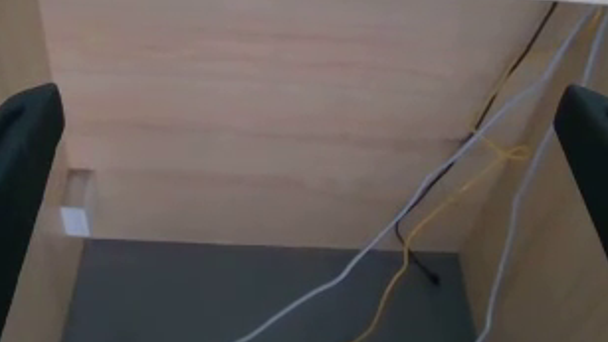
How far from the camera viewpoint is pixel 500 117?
99.3 cm

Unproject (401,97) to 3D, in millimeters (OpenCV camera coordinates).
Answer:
(138, -108, 964)

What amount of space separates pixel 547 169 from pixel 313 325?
0.470 m

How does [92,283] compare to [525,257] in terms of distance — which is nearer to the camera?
[525,257]

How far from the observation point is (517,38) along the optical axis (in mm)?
891

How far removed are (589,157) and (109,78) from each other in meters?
0.851

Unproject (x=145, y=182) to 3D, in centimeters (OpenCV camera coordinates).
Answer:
(-27.3, 2.0, 108.5)

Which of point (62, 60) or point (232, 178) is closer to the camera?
point (62, 60)

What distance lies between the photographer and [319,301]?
3.862ft

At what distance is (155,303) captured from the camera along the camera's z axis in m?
1.131

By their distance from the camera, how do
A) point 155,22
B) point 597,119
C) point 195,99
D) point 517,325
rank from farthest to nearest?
point 517,325 → point 195,99 → point 155,22 → point 597,119

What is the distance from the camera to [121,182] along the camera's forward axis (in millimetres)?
1082

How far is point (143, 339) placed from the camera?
1.098 m

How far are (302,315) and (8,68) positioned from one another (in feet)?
2.192

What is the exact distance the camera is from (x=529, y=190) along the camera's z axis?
101.5 cm

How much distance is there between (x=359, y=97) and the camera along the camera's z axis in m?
0.960

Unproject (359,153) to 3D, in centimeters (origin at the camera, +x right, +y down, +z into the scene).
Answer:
(8.3, -2.9, 105.6)

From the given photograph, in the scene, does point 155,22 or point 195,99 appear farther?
point 195,99

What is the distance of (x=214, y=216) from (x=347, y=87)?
37.6 centimetres

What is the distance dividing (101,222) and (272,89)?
1.480 ft

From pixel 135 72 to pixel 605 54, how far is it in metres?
0.618

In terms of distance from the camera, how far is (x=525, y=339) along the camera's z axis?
1.026m

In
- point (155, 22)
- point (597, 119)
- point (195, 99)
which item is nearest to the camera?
point (597, 119)
